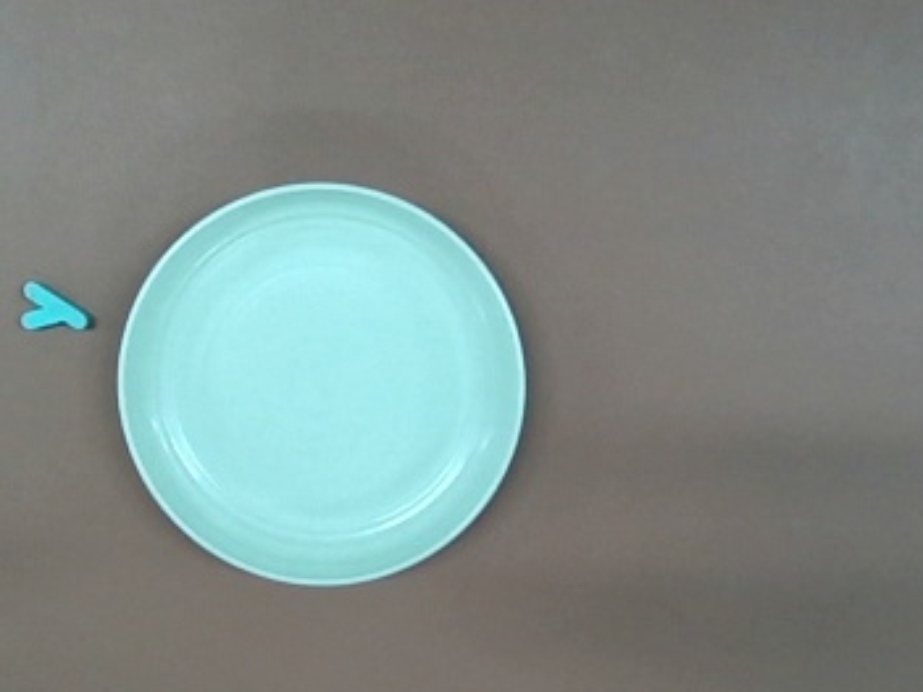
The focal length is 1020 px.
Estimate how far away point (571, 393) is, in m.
0.521
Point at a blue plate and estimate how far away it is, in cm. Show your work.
Pixel: (322, 353)
Edges: (119, 384), (524, 384)
Span in pixels = 524 - 119 = 405 px
Actual span ≈ 19.8 cm
Distance = focal length · actual span / span in pixels = 1020 · 19.8 / 405 = 49.9 cm
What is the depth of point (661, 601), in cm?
54.3
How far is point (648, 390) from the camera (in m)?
0.520
